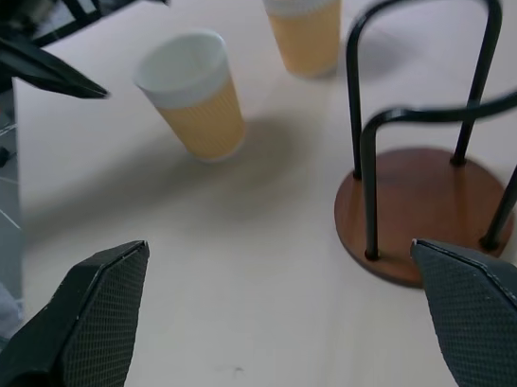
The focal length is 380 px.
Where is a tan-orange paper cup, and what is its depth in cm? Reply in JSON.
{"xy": [191, 106], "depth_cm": 28.1}
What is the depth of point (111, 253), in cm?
8.9
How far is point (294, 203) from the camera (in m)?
0.282
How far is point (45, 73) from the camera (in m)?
0.214
